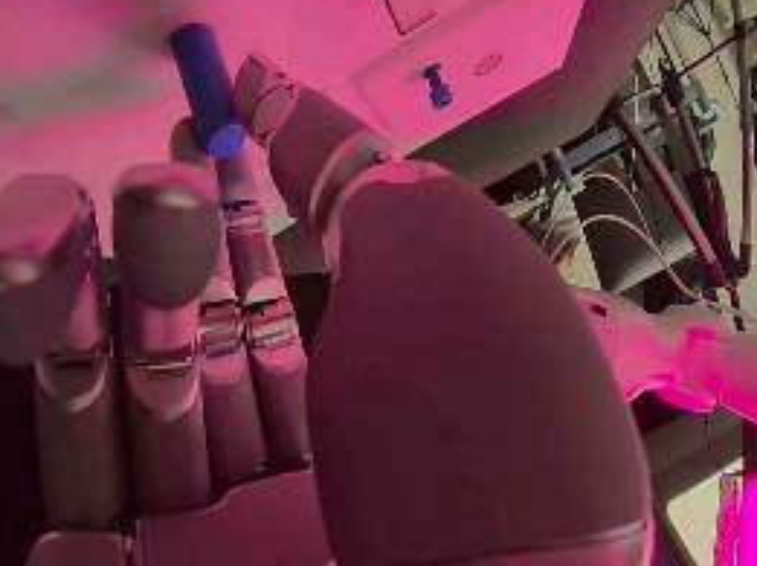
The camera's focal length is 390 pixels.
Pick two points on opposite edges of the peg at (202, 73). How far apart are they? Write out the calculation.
True span ≈ 4.7 cm
Endpoints: (187, 24), (228, 154)
Span in the image = √((228 - 187)² + (154 - 24)²) = 136 px
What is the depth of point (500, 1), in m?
0.183
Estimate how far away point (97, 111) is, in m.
0.147
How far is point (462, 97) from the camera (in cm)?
28.3
